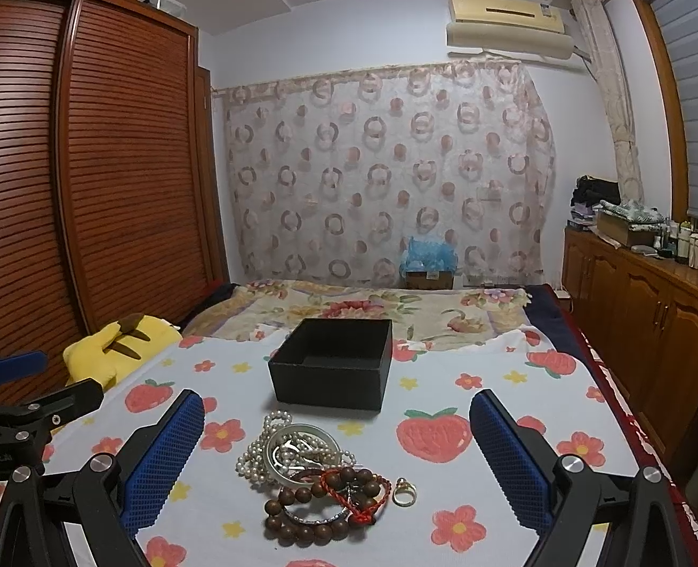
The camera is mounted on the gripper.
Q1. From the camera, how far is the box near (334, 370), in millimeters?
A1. 338 mm

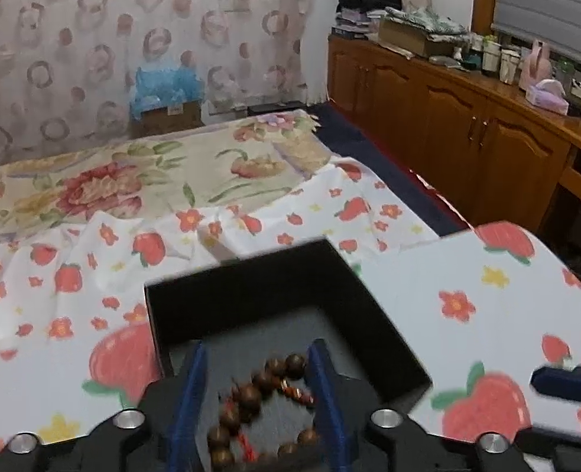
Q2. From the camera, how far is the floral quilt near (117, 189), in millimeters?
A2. 932 mm

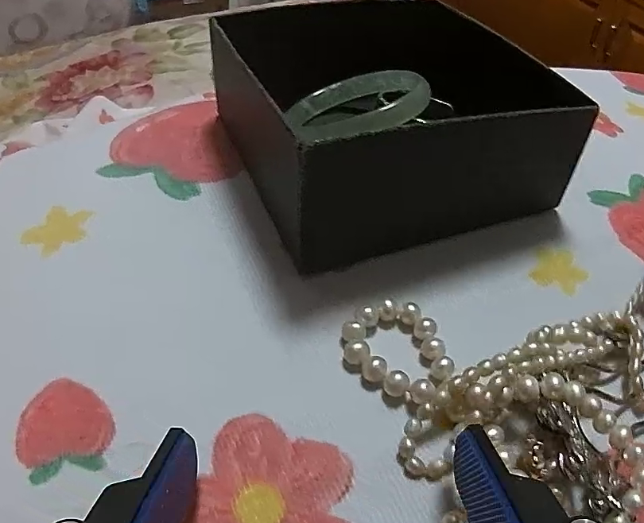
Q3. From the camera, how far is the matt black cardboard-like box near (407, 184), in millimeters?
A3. 158 mm

